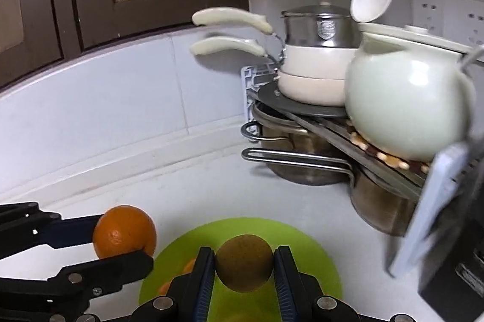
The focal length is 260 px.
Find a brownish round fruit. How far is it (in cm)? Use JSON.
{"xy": [243, 263], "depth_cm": 11.0}
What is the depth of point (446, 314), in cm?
19.6
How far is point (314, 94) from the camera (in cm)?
34.2
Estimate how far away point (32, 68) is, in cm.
36.0
